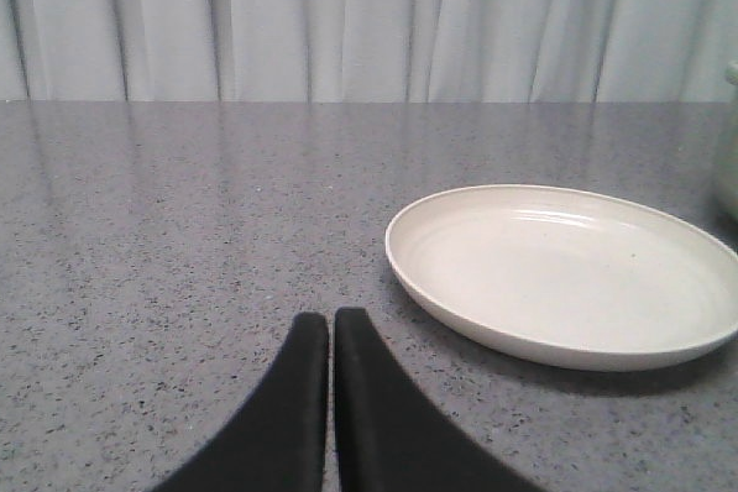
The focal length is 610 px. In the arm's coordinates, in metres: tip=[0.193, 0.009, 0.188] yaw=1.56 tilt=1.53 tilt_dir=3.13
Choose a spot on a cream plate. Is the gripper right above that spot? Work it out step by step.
Cream plate: at (564, 266)
Going straight down, the gripper lands: below the picture
Error right in the picture ≈ 0.148 m
Error up in the picture ≈ 0.224 m
Picture right, in the arm's axes = (cos(yaw), sin(yaw)) = (cos(1.56), sin(1.56)) = (0.011, 1.000)
Picture up, in the arm's axes = (-sin(yaw), cos(yaw)) = (-1.000, 0.011)
Move = error right * picture right + error up * picture up = 0.148 * (0.011, 1.000) + 0.224 * (-1.000, 0.011) = (-0.222, 0.150) m
Target = tip + move = (0.193, 0.009) + (-0.222, 0.150) = (-0.029, 0.159) m
Distance to move = sqrt((-0.222)^2 + 0.150^2) = 0.268 m
Lined up (within 0.02 m)? 0.268 >= 0.02, so no
